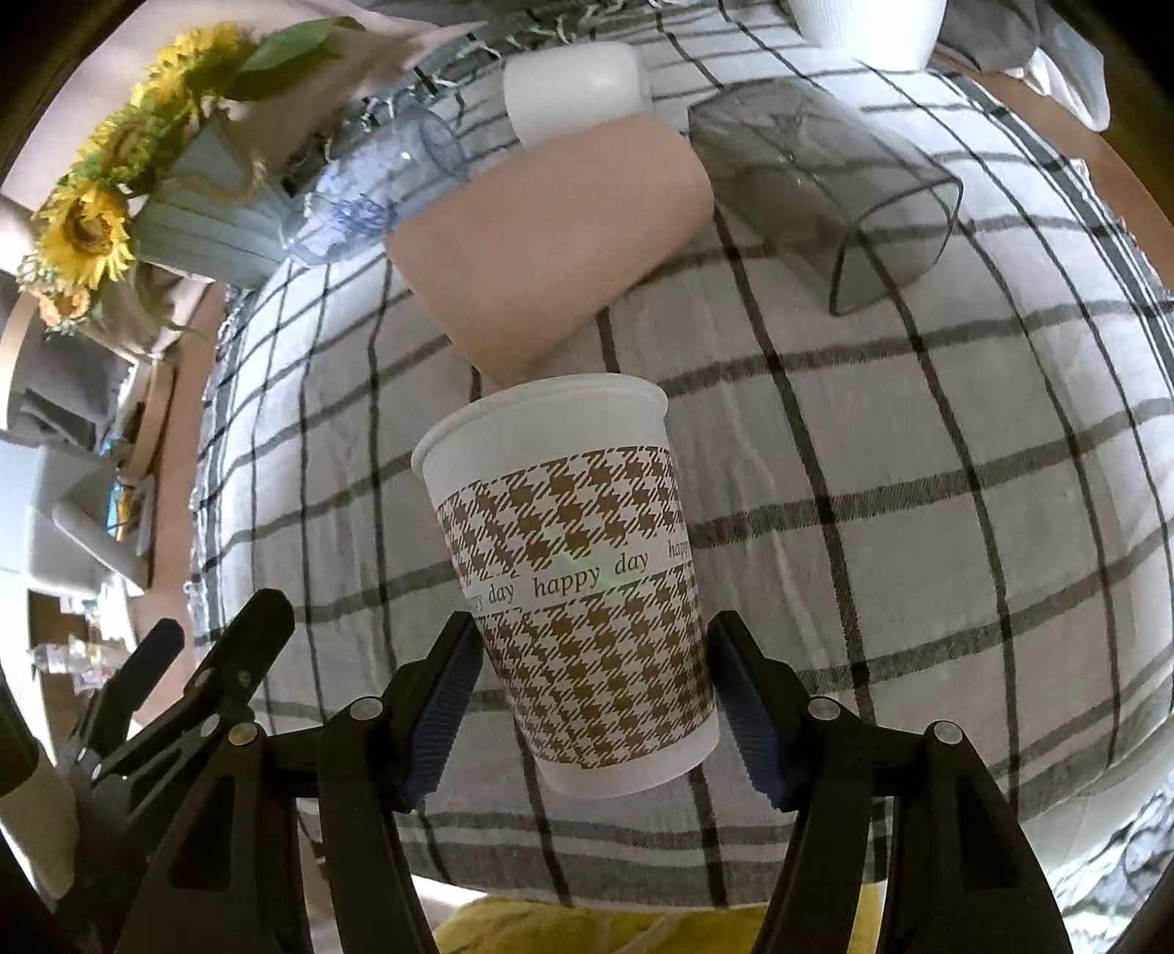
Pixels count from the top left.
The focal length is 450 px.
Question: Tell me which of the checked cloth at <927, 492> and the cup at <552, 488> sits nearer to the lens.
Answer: The cup.

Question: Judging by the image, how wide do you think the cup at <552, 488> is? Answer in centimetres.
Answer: 5.1 centimetres.

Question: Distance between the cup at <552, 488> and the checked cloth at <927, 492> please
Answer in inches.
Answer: 4.7 inches.

